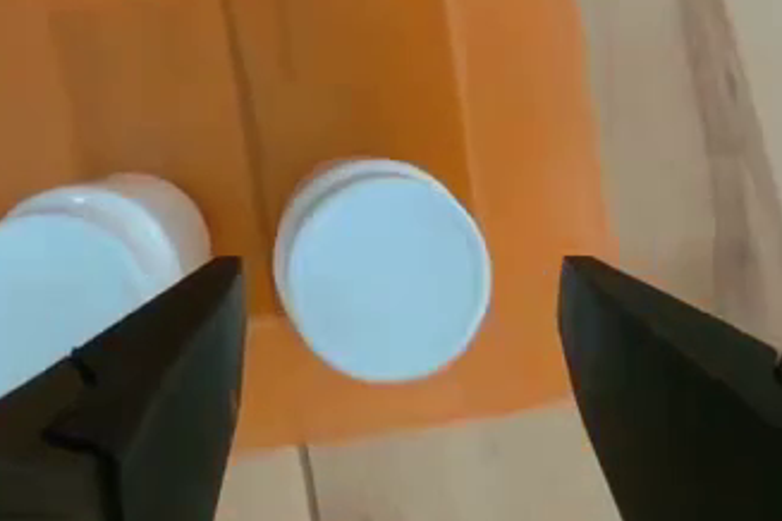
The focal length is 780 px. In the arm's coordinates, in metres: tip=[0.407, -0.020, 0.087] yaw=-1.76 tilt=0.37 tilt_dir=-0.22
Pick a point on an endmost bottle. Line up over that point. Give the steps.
Endmost bottle: pixel (383, 266)
Spot straight below the gripper: (409, 282)
Offset right in the image ~ -0.004 m
Offset up in the image ~ 0.002 m
Image right, in the arm's axes = (cos(yaw), sin(yaw)) = (cos(-1.76), sin(-1.76)) = (-0.188, -0.982)
Image up, in the arm's axes = (-sin(yaw), cos(yaw)) = (0.982, -0.188)
Move = offset right * image right + offset up * image up = -0.004 * (-0.188, -0.982) + 0.002 * (0.982, -0.188) = (0.003, 0.004) m
New position = tip + move = (0.407, -0.020) + (0.003, 0.004) = (0.410, -0.016) m
Length of the move = sqrt(0.003**2 + 0.004**2) = 0.005 m
Already lined up (within 0.02 m)? 0.005 < 0.02, so yes
